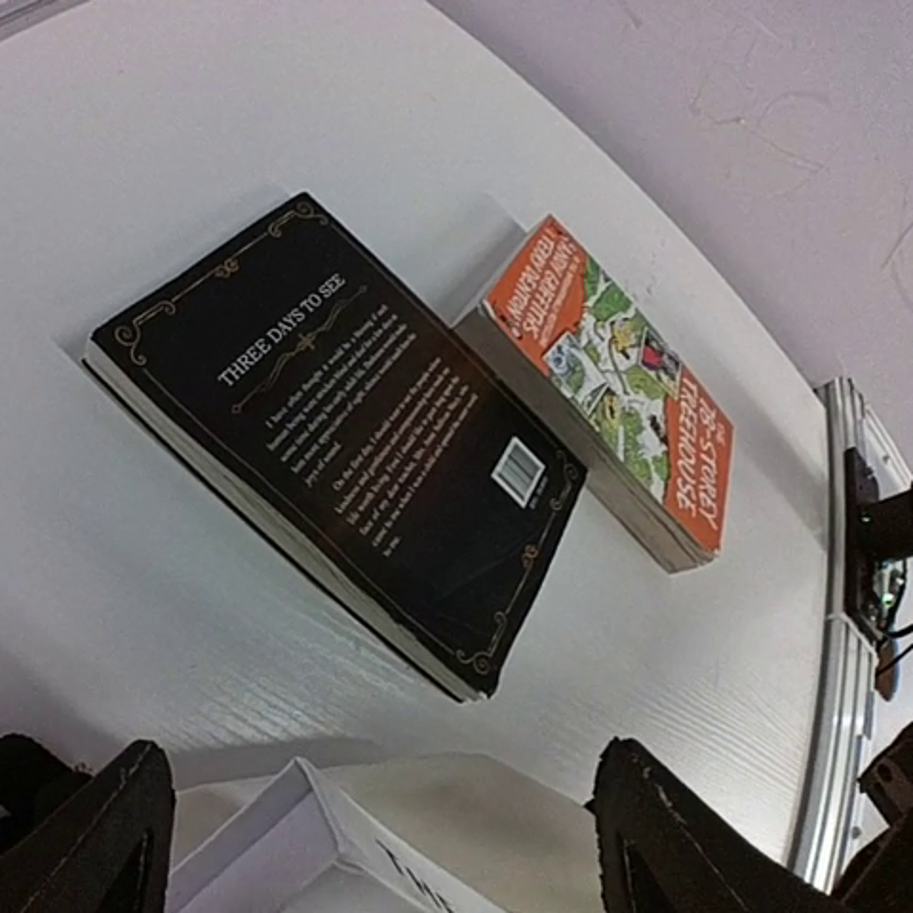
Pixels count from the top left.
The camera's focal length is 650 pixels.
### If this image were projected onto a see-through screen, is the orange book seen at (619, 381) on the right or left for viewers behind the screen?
left

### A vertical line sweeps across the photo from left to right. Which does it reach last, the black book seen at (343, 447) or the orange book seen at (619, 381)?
the orange book

